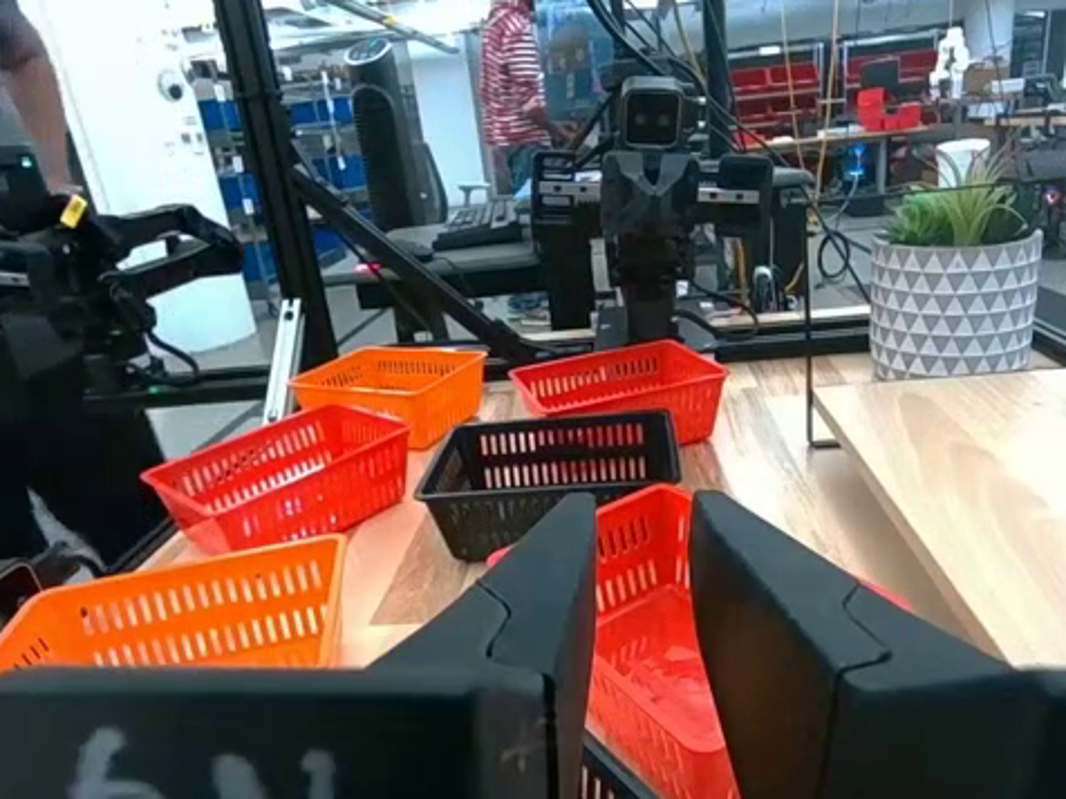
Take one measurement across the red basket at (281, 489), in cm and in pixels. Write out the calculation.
True size ≈ 16.3 cm
Edges: (180, 525), (406, 439)
Size in the image = √((406 − 180)² + (525 − 439)²) = 242 px
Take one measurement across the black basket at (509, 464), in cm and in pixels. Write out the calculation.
True size ≈ 17.2 cm
Edges: (429, 510), (668, 414)
Size in the image = √((668 − 429)² + (510 − 414)²) = 258 px
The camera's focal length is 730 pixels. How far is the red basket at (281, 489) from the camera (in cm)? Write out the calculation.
Depth = focal length × true size ÷ size in the image = 730 × 16.3 ÷ 242 = 49.2 cm
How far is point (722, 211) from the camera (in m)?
0.577
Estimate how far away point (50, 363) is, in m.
0.792
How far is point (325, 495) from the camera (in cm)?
51.1
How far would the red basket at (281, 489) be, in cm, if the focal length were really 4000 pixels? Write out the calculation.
Depth = focal length × true size ÷ size in the image = 4000 × 16.3 ÷ 242 = 269.4 cm
